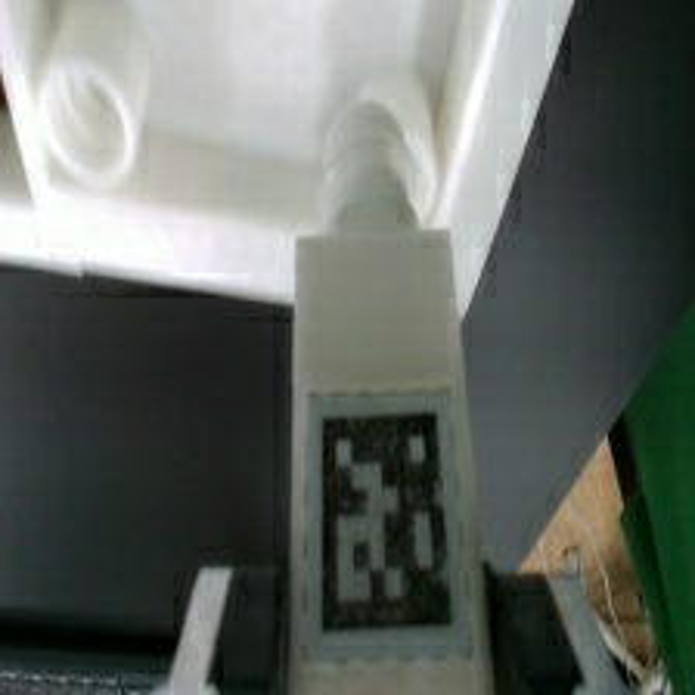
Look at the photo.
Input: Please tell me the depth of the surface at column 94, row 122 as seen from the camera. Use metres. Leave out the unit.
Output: 0.176
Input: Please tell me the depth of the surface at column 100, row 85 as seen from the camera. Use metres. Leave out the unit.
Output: 0.171
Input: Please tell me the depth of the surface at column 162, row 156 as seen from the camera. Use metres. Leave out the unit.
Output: 0.194
